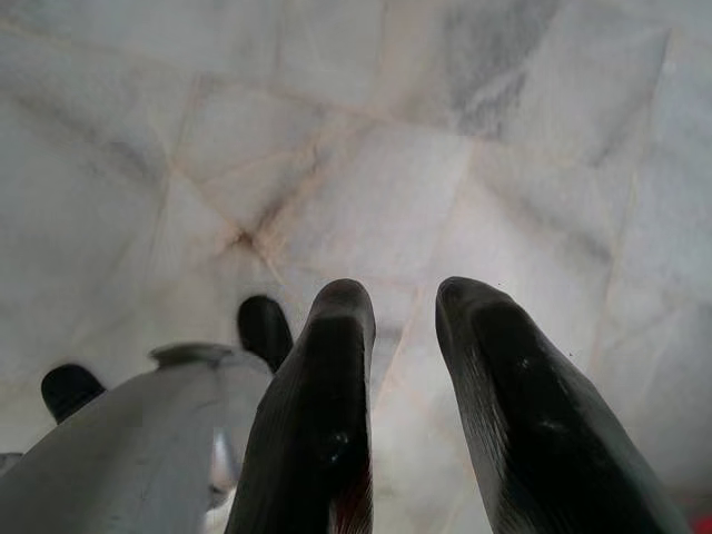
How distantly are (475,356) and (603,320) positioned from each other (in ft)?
2.396

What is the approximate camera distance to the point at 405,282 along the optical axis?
66.8 cm

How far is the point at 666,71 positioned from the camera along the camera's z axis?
704 mm

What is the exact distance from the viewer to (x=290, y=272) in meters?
0.654

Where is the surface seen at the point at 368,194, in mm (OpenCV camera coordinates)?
(20, -107, 664)

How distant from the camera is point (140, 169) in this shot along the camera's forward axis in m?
0.643

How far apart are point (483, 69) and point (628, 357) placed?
0.508 m

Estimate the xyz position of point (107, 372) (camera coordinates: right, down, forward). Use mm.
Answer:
(-358, 154, 637)

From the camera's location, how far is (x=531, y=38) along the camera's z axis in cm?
69.0

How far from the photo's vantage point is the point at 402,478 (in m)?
0.668

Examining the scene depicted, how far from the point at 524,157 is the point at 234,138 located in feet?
1.452

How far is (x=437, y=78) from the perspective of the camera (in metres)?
0.675

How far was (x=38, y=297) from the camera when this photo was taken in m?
0.631

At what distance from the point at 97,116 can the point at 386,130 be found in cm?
42.7

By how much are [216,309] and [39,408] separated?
0.942 ft

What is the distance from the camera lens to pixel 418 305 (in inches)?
26.35

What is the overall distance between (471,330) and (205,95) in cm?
68.1

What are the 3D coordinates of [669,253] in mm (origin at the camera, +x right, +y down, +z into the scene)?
(500, -20, 700)
